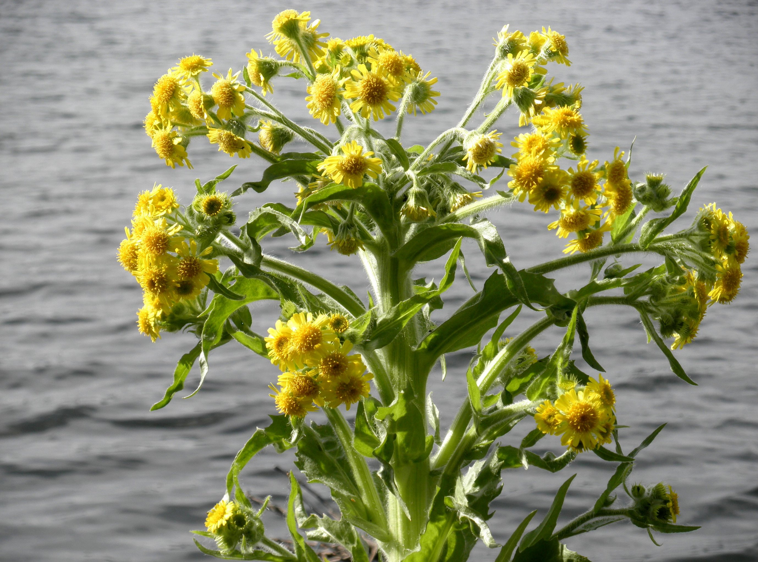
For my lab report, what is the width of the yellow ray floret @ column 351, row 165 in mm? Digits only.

24

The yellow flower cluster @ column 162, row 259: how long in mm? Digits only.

58

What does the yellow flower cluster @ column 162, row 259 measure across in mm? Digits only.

37

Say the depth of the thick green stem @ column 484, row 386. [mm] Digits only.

530

